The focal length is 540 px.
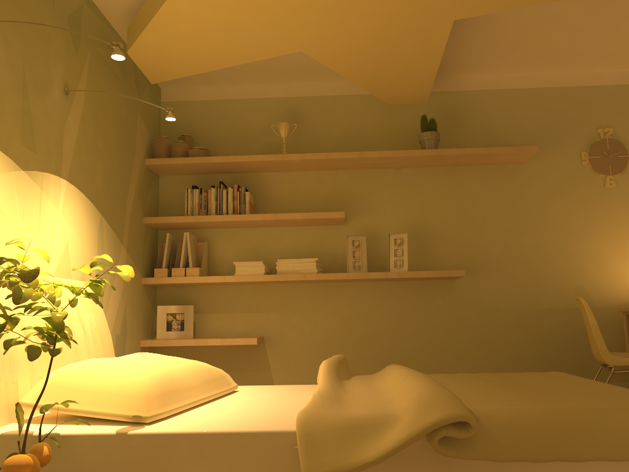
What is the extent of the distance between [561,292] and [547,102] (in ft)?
4.45

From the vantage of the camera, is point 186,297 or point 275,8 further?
point 186,297

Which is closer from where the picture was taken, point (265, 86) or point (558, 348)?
point (558, 348)

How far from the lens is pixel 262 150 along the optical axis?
3.95m

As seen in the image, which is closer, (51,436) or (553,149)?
(51,436)

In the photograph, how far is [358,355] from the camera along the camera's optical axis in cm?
371

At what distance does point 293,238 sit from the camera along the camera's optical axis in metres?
3.84

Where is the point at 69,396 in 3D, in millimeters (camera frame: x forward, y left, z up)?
(1747, 787, -513)

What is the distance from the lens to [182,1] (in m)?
2.52

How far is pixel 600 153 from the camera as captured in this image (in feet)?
12.5

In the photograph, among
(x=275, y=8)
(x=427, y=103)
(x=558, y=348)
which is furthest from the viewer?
(x=427, y=103)

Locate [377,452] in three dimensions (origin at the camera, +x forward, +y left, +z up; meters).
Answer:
(1.42, -0.16, -0.56)

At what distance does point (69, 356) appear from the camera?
219 cm

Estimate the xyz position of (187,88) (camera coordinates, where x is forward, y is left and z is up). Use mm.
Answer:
(4042, 946, 1096)

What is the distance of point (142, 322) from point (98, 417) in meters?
1.91

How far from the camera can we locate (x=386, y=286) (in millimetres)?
3765

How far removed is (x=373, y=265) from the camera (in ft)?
12.4

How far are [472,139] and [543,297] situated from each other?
1.20 m

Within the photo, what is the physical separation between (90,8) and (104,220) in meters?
1.13

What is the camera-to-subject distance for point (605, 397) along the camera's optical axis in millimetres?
1760

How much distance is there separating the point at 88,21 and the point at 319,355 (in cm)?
245

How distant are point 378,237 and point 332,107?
1.01 meters

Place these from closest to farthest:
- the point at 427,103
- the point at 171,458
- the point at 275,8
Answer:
the point at 171,458, the point at 275,8, the point at 427,103
